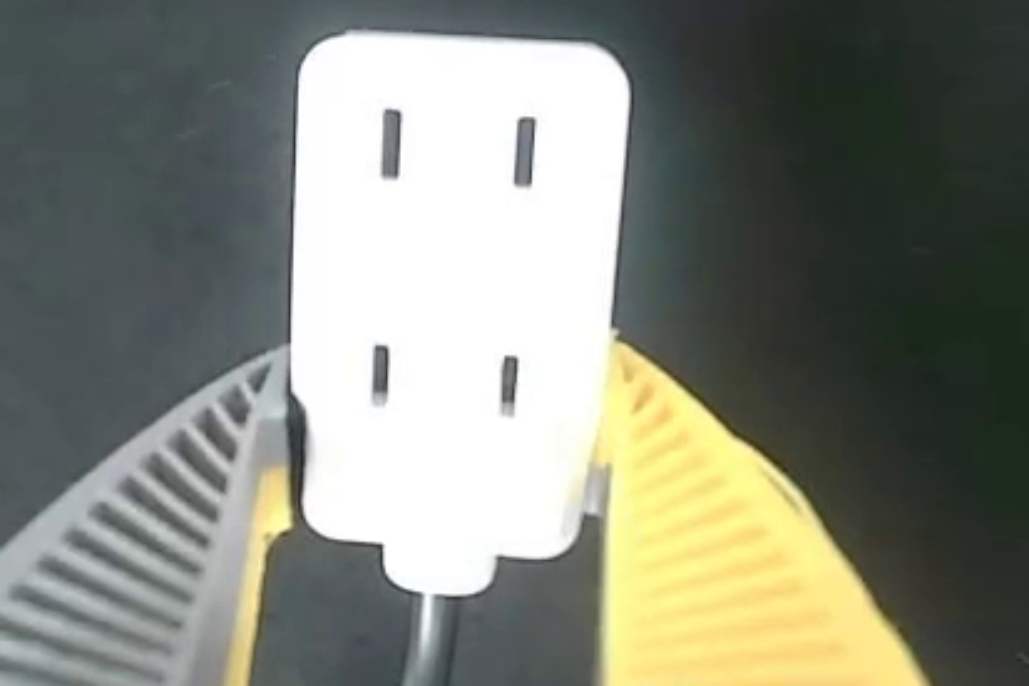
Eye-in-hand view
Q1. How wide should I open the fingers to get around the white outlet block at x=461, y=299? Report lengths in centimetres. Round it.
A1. About 3 cm.

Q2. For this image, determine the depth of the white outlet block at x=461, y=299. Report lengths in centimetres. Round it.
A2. Looks like 12 cm.

